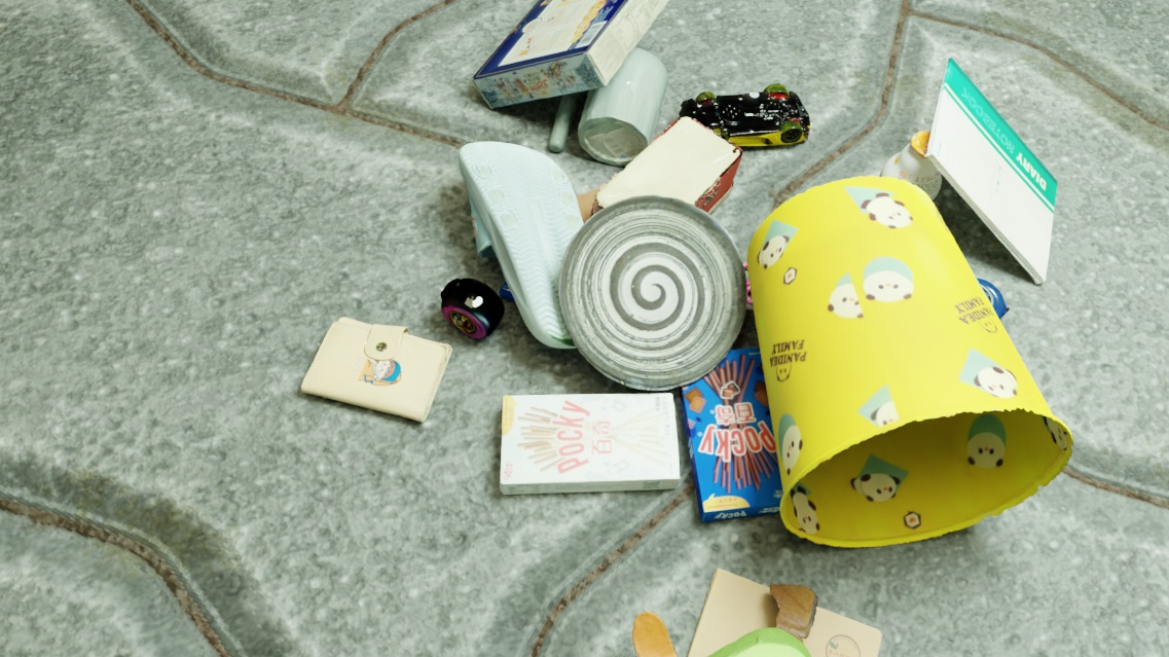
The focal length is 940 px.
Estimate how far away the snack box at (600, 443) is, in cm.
84.2
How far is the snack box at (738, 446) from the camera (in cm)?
85.8
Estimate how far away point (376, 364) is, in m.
0.856
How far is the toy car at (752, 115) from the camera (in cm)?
105.5
